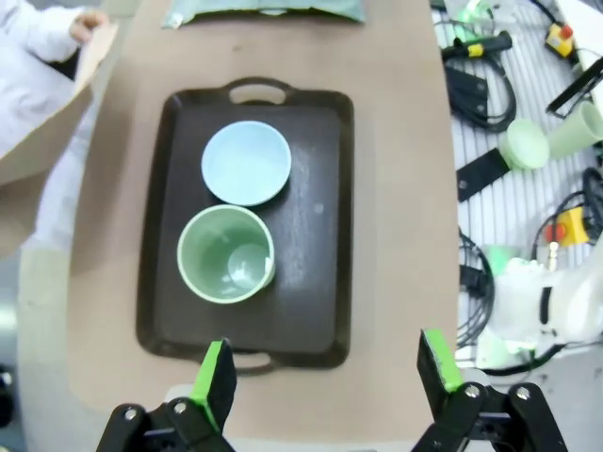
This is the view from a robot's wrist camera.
Work out which of the red button near x=563, y=37 and the spot at x=414, y=399 is closer to the camera.
=> spot at x=414, y=399
what is distance of the spot at x=306, y=120 to the camera
Use metres. Digits only.
=> 0.491
Taking depth into account, what's the distance between the spot at x=523, y=127 and the red button near x=563, y=37? Use metres. Digits only.
=> 0.433
Estimate the distance from the camera to the spot at x=538, y=372. Use metres. Digits only.
=> 1.240
Is the spot at x=490, y=395 more in the foreground than the spot at x=549, y=371?
=> Yes
Check whether the spot at x=327, y=180 lies at a greater depth than the spot at x=523, y=127.
=> No
